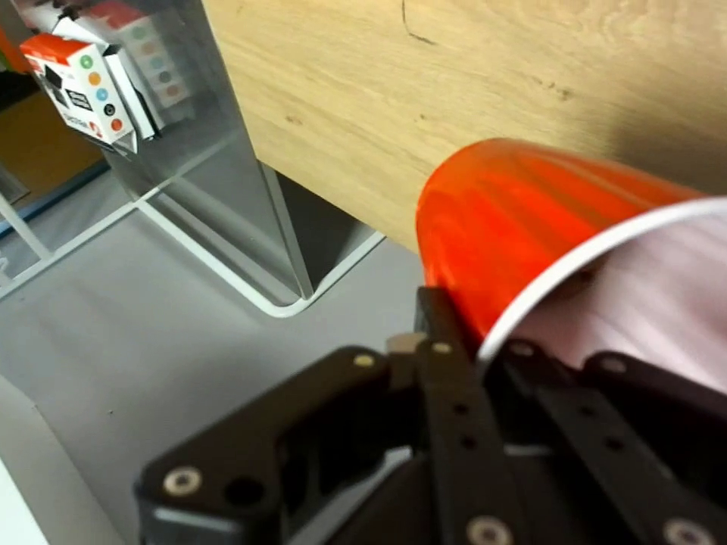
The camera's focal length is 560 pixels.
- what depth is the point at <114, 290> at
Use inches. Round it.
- 52 inches.
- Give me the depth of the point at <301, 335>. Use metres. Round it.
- 1.08 metres.
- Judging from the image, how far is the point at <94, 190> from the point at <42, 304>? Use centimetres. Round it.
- 43 centimetres.
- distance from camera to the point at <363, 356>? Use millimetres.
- 121 millimetres.
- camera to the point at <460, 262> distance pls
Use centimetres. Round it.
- 16 centimetres.
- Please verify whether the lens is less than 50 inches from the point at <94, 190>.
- No.
